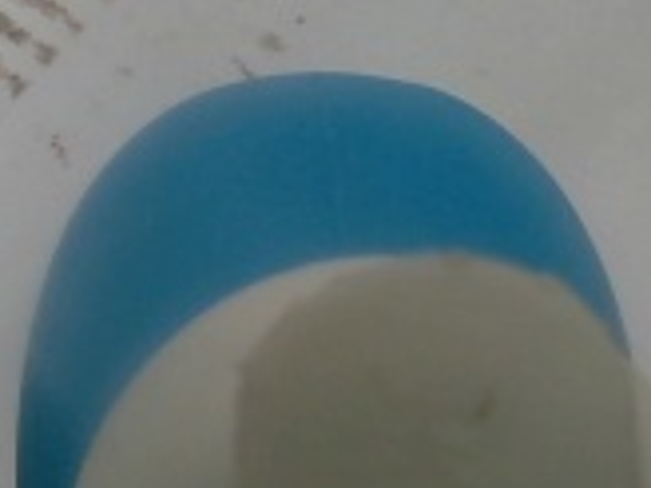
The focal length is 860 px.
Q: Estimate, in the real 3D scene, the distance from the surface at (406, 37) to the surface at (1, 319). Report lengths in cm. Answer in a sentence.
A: They're about 13.2 cm apart.
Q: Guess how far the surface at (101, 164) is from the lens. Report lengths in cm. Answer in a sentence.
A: That's 22.9 cm.
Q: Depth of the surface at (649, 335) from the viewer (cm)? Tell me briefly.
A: About 23.9 cm from the camera.
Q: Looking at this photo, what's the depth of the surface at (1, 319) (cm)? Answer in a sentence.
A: That's 22.3 cm.
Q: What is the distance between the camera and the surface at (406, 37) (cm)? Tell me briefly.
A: Maybe 24.0 cm.
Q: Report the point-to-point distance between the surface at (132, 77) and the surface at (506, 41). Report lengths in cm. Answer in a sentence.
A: I get 10.1 cm.
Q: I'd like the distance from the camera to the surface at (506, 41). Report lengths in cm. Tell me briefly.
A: 24.2 cm from the camera.
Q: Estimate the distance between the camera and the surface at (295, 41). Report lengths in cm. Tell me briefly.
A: About 23.7 cm from the camera.
